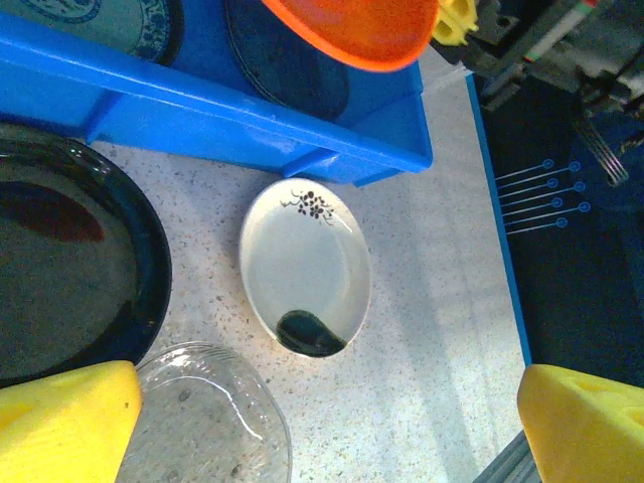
- how far forward must the claw go to be level with the glossy black plate @ (70, 272)
- 11.2 cm
- How far across, left or right, is the glossy black plate @ (70, 272) from the jaws?
- left: 14.1 cm
